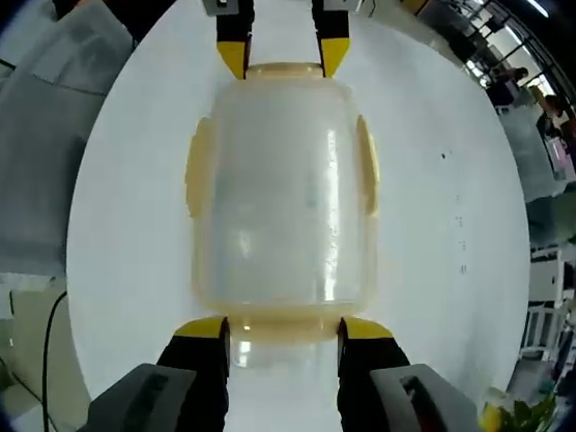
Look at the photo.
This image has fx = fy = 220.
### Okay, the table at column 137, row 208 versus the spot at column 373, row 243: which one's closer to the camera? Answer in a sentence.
Of the table at column 137, row 208 and the spot at column 373, row 243, nearest the camera position is the table at column 137, row 208.

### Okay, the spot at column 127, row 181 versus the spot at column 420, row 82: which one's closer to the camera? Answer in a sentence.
Of the spot at column 127, row 181 and the spot at column 420, row 82, nearest the camera position is the spot at column 127, row 181.

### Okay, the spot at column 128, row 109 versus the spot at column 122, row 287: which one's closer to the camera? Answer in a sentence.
Of the spot at column 128, row 109 and the spot at column 122, row 287, nearest the camera position is the spot at column 122, row 287.

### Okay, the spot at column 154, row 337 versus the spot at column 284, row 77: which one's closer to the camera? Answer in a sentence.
Of the spot at column 154, row 337 and the spot at column 284, row 77, nearest the camera position is the spot at column 284, row 77.

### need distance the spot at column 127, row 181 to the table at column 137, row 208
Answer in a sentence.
Measured point to point, the spot at column 127, row 181 and the table at column 137, row 208 are 0.038 m apart.

